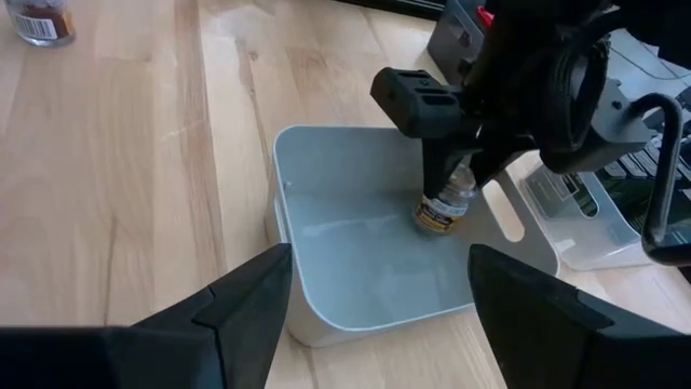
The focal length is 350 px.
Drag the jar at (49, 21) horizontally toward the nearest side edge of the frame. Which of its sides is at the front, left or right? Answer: Left
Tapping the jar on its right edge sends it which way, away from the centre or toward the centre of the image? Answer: Away from the centre
